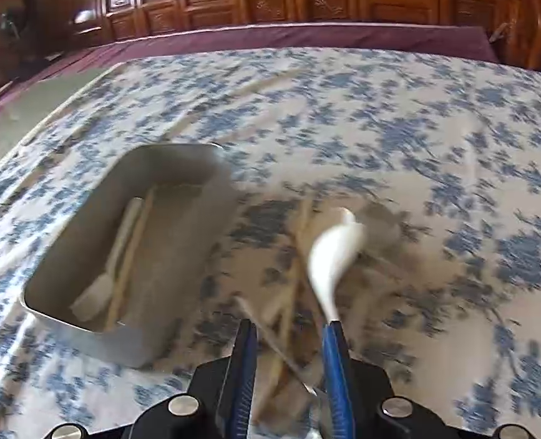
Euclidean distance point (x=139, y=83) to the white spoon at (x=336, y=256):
23.9 in
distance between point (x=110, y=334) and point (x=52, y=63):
73.5 in
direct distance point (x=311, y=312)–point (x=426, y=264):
4.0 in
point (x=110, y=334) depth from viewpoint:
8.9 in
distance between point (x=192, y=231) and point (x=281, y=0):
47.9 in
